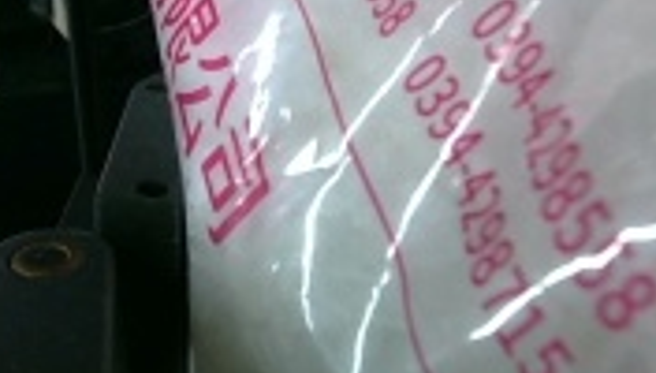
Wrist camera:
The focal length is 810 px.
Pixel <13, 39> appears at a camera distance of 1.6 m.
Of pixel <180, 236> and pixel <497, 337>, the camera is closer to pixel <497, 337>.
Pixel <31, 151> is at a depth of 1.7 m.
